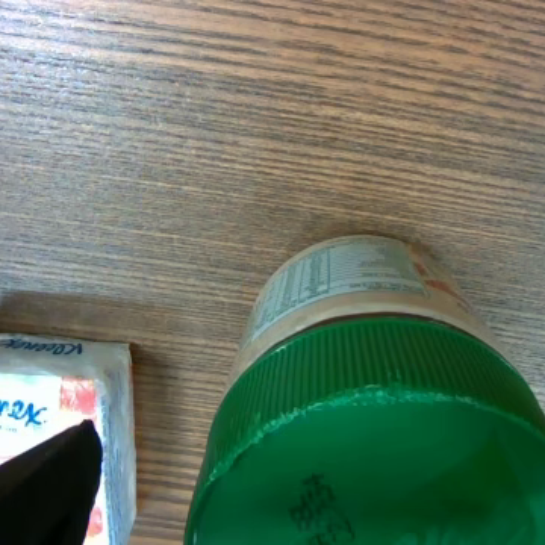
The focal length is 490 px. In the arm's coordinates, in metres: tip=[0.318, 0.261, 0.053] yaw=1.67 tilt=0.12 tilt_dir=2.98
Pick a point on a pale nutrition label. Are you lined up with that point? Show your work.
Pale nutrition label: at (364, 264)
Going straight down, the gripper lands at: (329, 451)
Offset right in the picture ≈ 0.009 m
Offset up in the picture ≈ 0.028 m
Picture right, in the arm's axes = (cos(yaw), sin(yaw)) = (cos(1.67), sin(1.67)) = (-0.099, 0.995)
Picture up, in the arm's axes = (-sin(yaw), cos(yaw)) = (-0.995, -0.099)
Move = offset right * picture right + offset up * picture up = 0.009 * (-0.099, 0.995) + 0.028 * (-0.995, -0.099) = (-0.029, 0.006) m
Goal = tip + move = (0.318, 0.261) + (-0.029, 0.006) = (0.289, 0.267) m
Length of the move = sqrt((-0.029)^2 + 0.006^2) = 0.030 m
Lined up (within 0.02 m)? 0.030 >= 0.02, so no
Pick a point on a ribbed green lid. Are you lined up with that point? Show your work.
Ribbed green lid: at (385, 444)
Going straight down, the gripper lands at: (329, 451)
Offset right in the picture ≈ 0.008 m
Offset up in the picture ≈ 0.017 m
Picture right, in the arm's axes = (cos(yaw), sin(yaw)) = (cos(1.67), sin(1.67)) = (-0.099, 0.995)
Picture up, in the arm's axes = (-sin(yaw), cos(yaw)) = (-0.995, -0.099)
Move = offset right * picture right + offset up * picture up = 0.008 * (-0.099, 0.995) + 0.017 * (-0.995, -0.099) = (-0.018, 0.006) m
Goal = tip + move = (0.318, 0.261) + (-0.018, 0.006) = (0.300, 0.267) m
Length of the move = sqrt((-0.018)^2 + 0.006^2) = 0.019 m
Lined up (within 0.02 m)? 0.019 < 0.02, so yes
